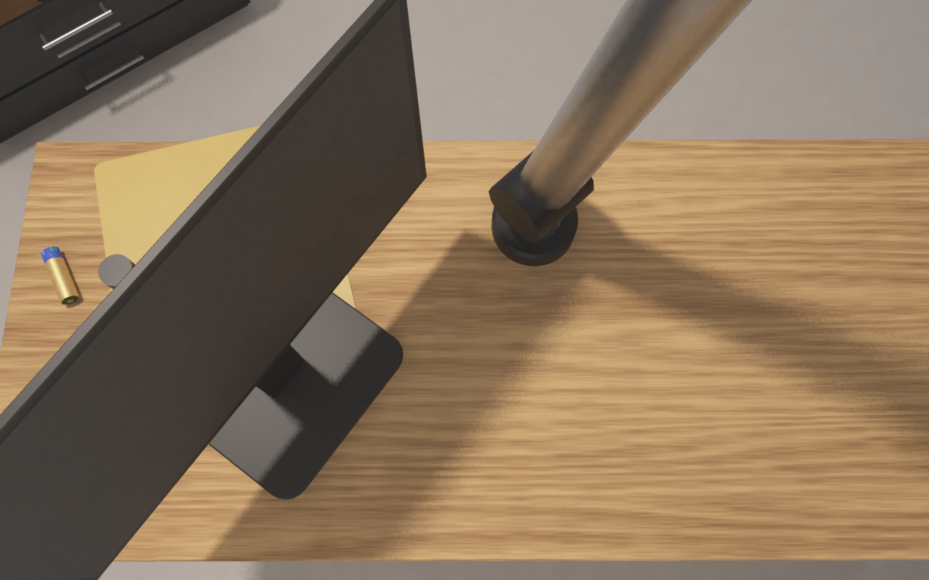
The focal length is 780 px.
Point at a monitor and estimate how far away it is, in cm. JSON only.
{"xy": [226, 322], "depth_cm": 62.6}
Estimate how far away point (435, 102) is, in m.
1.983
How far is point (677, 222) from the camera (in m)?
0.959
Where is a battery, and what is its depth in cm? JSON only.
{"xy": [59, 275], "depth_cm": 91.9}
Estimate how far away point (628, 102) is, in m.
0.544
